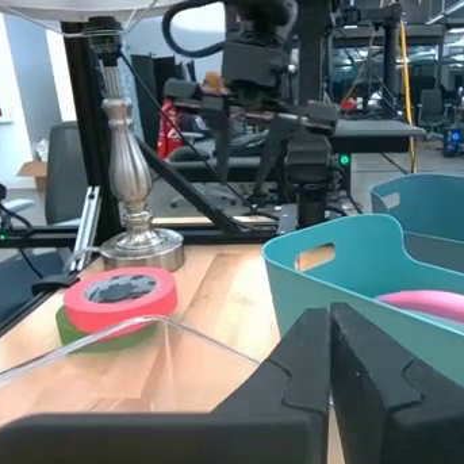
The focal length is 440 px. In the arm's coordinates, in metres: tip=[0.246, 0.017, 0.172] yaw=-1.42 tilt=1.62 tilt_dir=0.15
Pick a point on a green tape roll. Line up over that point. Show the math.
Green tape roll: pixel (117, 344)
Spot straight below the gripper: below the picture
Offset right in the picture ≈ -0.192 m
Offset up in the picture ≈ 0.304 m
Picture right, in the arm's axes = (cos(yaw), sin(yaw)) = (cos(-1.42), sin(-1.42)) = (0.150, -0.989)
Picture up, in the arm's axes = (-sin(yaw), cos(yaw)) = (0.989, 0.150)
Move = offset right × picture right + offset up × picture up = -0.192 × (0.150, -0.989) + 0.304 × (0.989, 0.150) = (0.272, 0.235) m
Target = tip + move = (0.246, 0.017) + (0.272, 0.235) = (0.518, 0.252) m
Distance to move = √(0.272² + 0.235²) = 0.359 m
Lined up before the move (within 0.02 m)? 0.359 ≥ 0.02, so no
